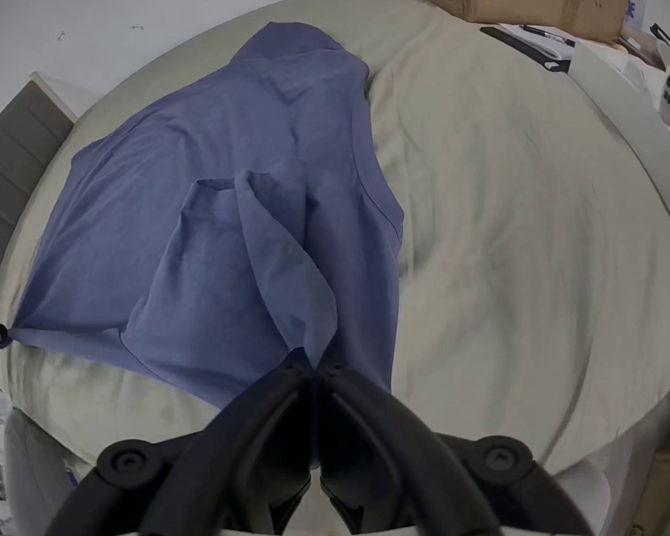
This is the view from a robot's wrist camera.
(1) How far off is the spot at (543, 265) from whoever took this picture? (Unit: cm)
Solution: 15.4 cm
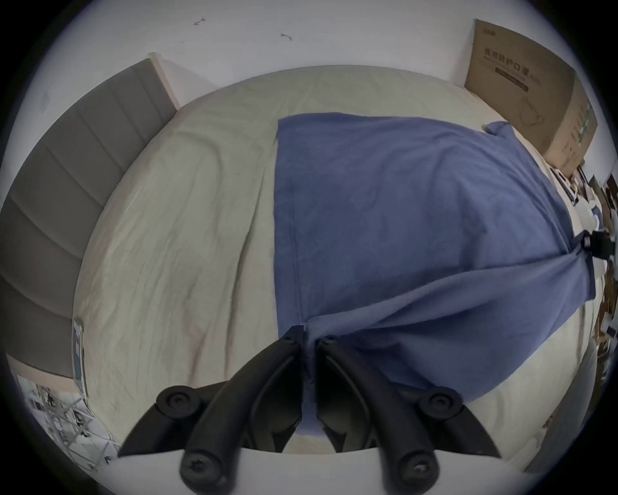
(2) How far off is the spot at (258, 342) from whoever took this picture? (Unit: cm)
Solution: 12.6 cm
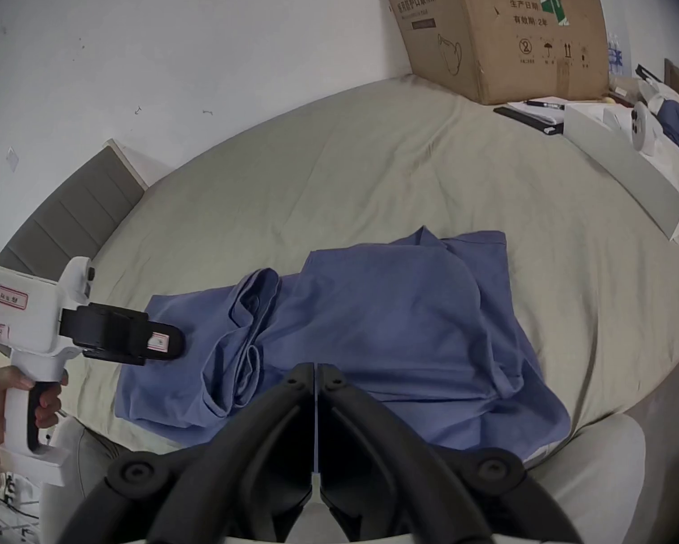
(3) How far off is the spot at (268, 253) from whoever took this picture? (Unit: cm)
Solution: 32.8 cm
